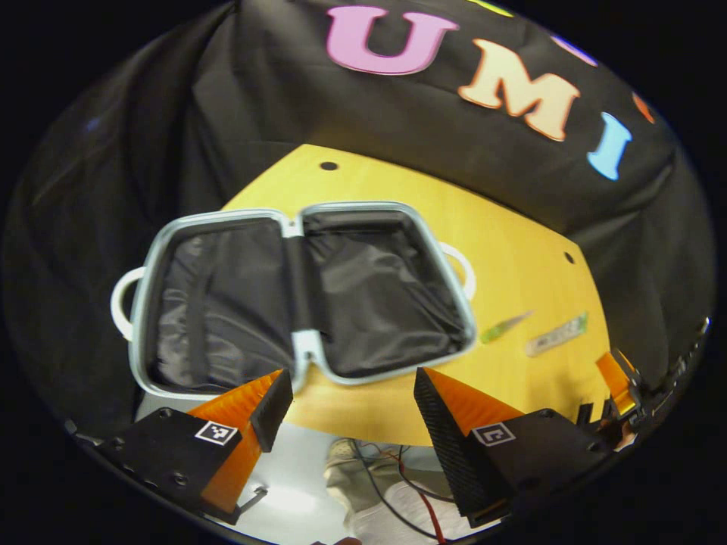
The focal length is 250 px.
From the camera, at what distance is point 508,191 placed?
60.7 centimetres

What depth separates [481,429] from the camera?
2.40 inches

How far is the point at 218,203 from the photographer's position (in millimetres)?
839

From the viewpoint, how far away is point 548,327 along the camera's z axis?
0.41m

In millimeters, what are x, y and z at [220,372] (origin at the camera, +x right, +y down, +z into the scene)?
(-179, 143, 243)

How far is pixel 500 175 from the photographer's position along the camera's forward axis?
0.57 metres

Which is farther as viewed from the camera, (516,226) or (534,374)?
(516,226)

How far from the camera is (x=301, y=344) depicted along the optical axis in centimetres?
26.5

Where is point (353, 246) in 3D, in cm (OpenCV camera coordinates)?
(-1.7, -5.0, 40.5)

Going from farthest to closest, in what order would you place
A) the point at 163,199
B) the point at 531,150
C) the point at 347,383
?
the point at 163,199 → the point at 531,150 → the point at 347,383

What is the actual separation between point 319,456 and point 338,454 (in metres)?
0.13

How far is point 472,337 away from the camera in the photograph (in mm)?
298

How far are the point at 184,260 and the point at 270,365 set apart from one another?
0.743 ft

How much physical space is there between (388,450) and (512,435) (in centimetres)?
117.2

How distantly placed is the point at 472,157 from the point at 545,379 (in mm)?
641

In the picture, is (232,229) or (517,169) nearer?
(232,229)

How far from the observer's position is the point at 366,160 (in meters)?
0.66

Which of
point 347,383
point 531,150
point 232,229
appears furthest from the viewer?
point 531,150

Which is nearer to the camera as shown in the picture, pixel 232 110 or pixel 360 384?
pixel 360 384

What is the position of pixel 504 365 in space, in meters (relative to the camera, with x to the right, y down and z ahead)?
(0.246, 0.180, 0.340)

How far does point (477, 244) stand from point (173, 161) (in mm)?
946

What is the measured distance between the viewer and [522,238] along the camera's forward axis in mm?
584

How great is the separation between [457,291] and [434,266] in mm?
63
